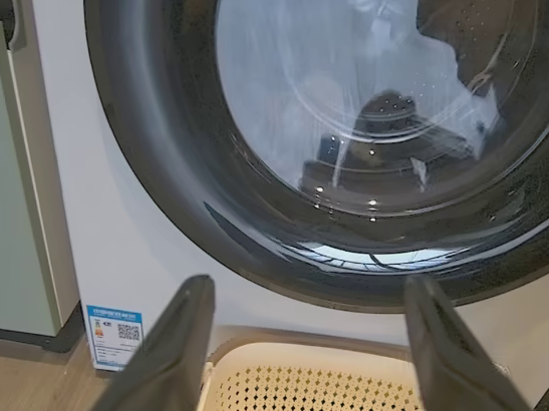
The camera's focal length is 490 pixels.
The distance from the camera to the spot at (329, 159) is 460 millimetres.
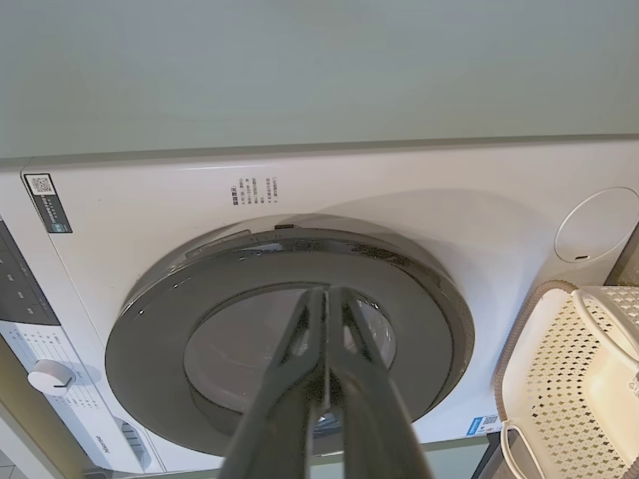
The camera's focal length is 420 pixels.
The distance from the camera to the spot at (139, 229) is 413 millimetres.
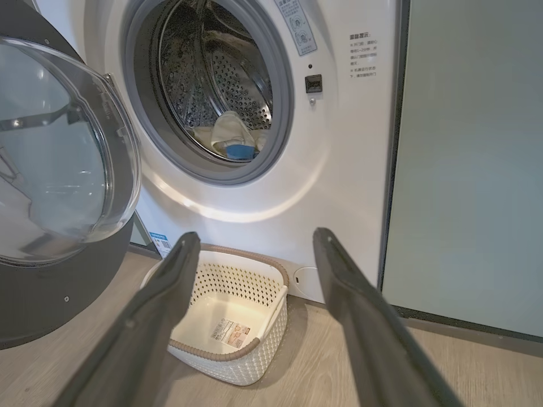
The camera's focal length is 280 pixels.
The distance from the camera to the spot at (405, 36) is 281 millimetres.
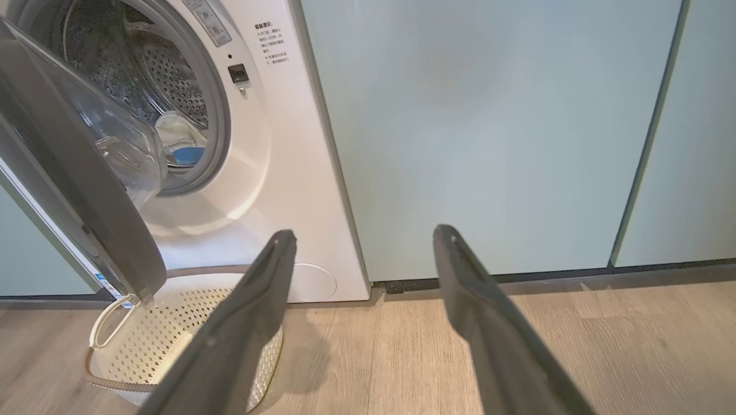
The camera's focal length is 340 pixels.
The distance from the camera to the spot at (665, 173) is 449 millimetres.
